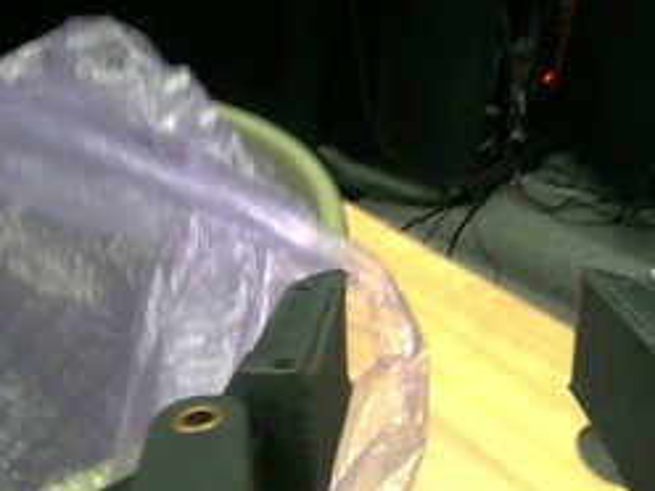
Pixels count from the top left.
(1) Identify the one closer to the camera: pixel 561,125 or pixel 294,25.
Solution: The nearer one is pixel 294,25.
(2) How far is pixel 518,278 from where the picture was taken? Roughly is fine.
Solution: The camera is 5 feet from pixel 518,278.
(3) How far does the camera sit from pixel 474,146? Roughly is fine.
Solution: The camera is 5 feet from pixel 474,146.
(4) How much distance separates the camera from pixel 376,1? Roughly is fine.
Solution: It's roughly 5 feet from the lens.
(5) In three-dimensional space, how far apart are pixel 516,489 and pixel 376,1? Roughly is fine.
Solution: It's about 5 feet.
